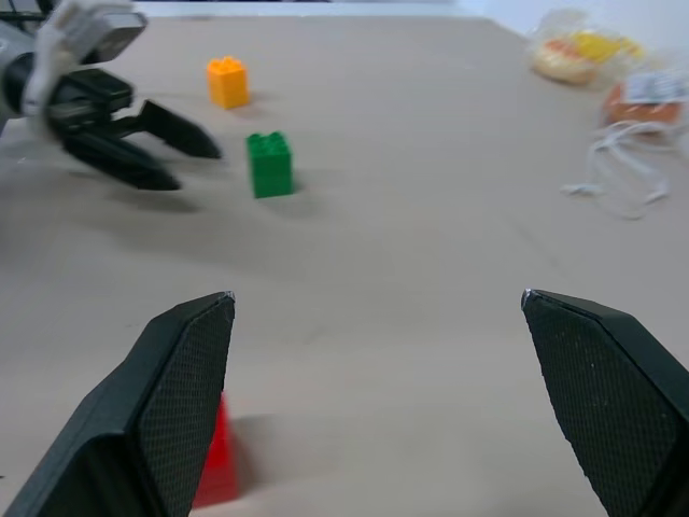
Query: What's the length of the vector from the red cube seen at column 215, row 464 to the surface at column 565, row 336? Reply in plain English.
Result: Best guess: 12.3 cm.
Query: what depth is the surface at column 254, row 186 at
Reply in plain English.
Result: The depth is 32.3 cm.
Query: The red cube seen at column 215, row 464 — depth? Reply in plain English.
Result: Approximately 14.8 cm.
